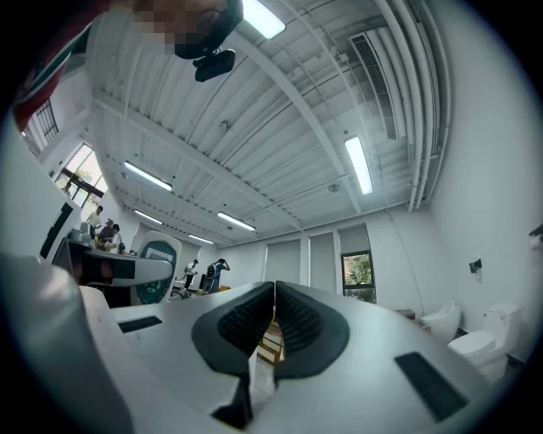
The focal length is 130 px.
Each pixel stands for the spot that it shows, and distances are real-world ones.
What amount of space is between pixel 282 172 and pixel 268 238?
133.90 inches

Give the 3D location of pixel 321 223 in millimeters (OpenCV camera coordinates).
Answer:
(1445, 148, 3674)

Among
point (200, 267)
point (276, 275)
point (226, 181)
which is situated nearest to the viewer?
point (226, 181)

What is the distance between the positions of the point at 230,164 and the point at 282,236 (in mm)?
3327

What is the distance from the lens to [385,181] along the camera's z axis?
217.1cm

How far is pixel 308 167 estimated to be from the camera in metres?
2.23

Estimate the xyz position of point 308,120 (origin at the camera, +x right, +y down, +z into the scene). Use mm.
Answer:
(426, -1198, 1313)

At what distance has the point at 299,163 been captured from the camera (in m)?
2.17

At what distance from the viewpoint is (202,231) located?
18.609ft

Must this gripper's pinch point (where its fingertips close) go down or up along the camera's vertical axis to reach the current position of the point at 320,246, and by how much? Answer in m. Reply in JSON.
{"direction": "down", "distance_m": 0.827}

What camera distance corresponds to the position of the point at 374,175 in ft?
6.94

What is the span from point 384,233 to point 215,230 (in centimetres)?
613.4

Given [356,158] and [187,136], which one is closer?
[356,158]

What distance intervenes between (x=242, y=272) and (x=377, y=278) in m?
5.08

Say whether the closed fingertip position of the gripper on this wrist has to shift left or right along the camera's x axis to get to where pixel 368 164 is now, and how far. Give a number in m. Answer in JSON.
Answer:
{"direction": "right", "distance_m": 1.754}

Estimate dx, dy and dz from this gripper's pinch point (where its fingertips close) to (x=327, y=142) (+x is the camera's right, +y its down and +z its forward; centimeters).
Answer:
(74.5, -109.8, 143.1)

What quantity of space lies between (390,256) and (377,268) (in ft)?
1.34

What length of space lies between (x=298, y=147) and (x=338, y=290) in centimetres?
348.0

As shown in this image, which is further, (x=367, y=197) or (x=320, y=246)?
(x=320, y=246)

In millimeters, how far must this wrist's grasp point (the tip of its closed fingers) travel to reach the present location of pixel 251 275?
5512

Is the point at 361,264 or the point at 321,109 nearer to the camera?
the point at 321,109

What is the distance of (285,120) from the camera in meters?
1.53

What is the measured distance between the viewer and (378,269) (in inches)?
92.90

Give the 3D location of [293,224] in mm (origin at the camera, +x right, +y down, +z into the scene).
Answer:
(632, 180, 3907)

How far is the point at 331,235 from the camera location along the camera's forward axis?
12.228 feet

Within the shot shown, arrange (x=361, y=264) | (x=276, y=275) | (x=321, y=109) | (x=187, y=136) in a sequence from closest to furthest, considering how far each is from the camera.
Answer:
(x=321, y=109) < (x=187, y=136) < (x=361, y=264) < (x=276, y=275)

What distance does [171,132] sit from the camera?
165.8cm
